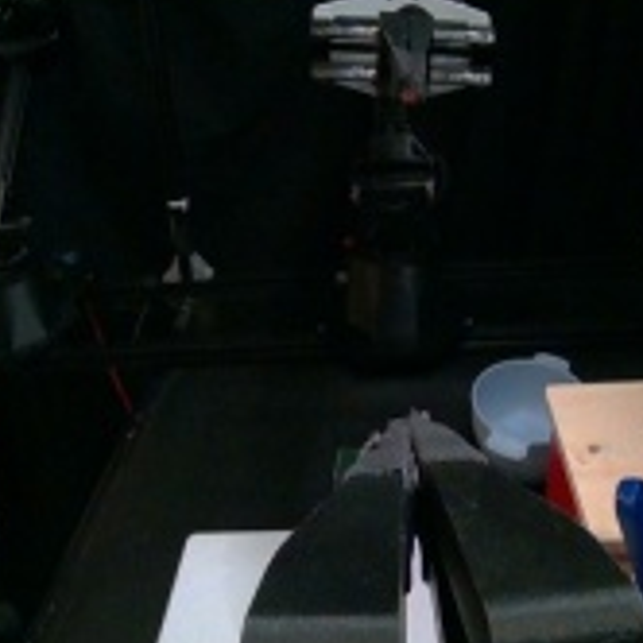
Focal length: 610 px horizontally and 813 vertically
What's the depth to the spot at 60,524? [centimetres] 98.8 cm
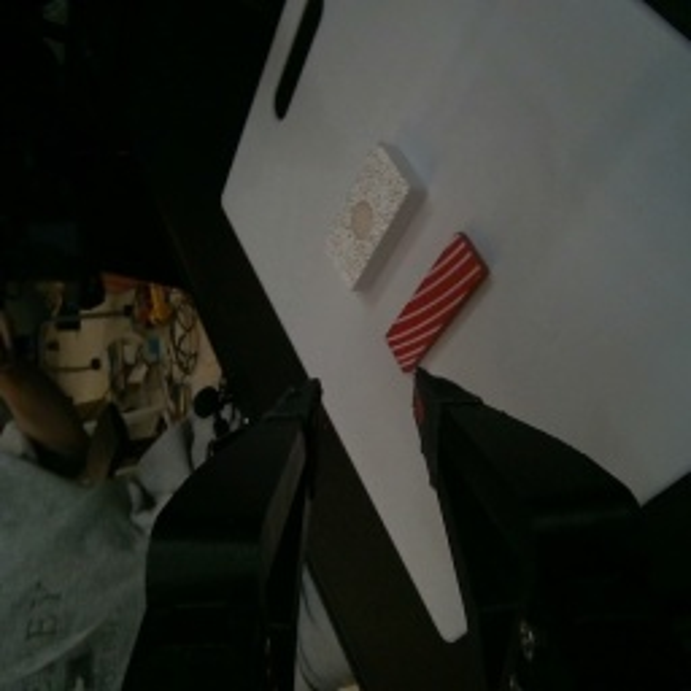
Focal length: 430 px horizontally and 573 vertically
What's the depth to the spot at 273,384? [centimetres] 38.1 cm
